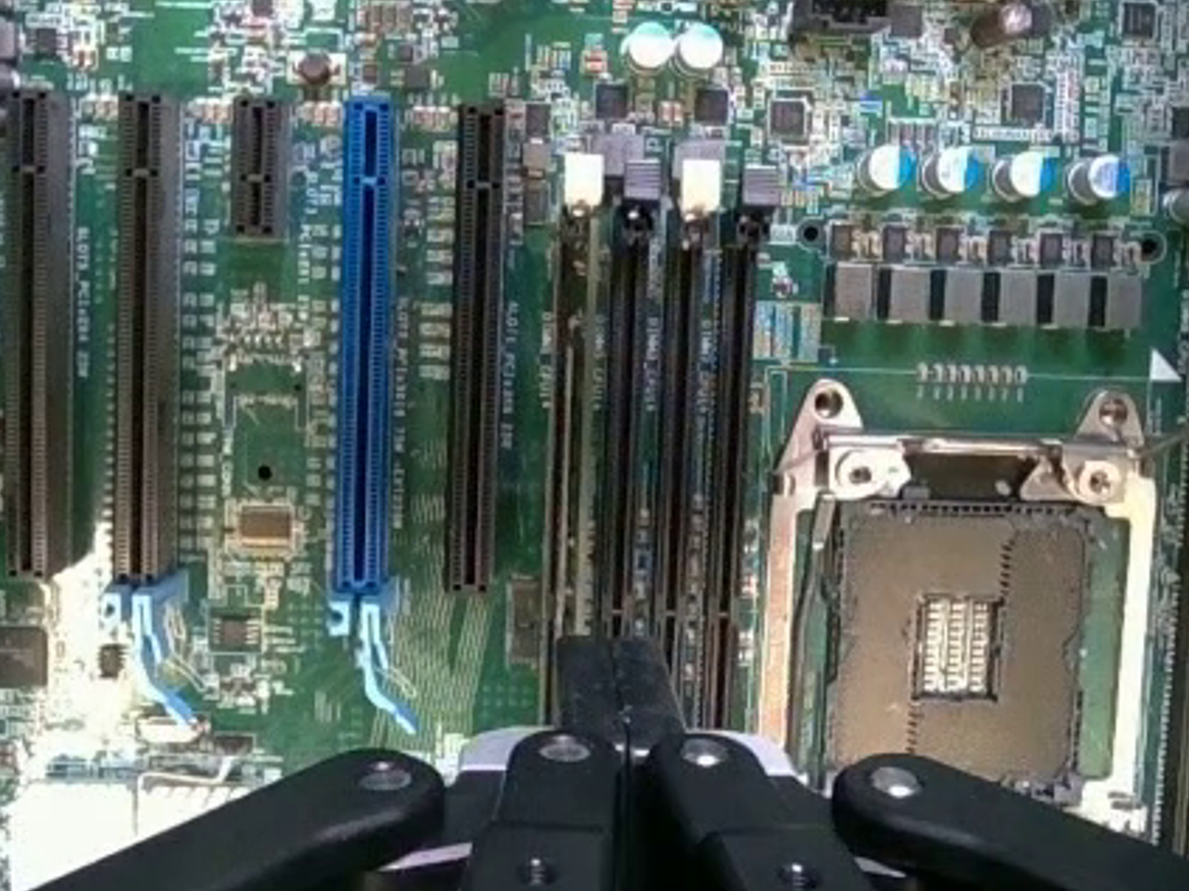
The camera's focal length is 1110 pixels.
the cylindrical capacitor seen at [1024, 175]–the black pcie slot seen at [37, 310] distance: 180 millimeters
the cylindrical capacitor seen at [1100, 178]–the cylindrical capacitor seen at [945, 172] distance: 29 millimeters
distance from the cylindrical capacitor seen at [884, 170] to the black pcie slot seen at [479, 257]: 76 millimeters
